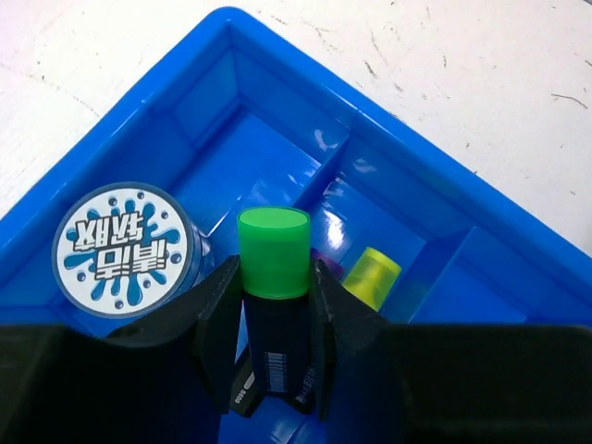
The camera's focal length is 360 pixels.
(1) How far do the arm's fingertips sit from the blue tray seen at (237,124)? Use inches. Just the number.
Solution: 5
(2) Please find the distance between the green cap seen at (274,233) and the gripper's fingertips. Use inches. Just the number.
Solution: 1
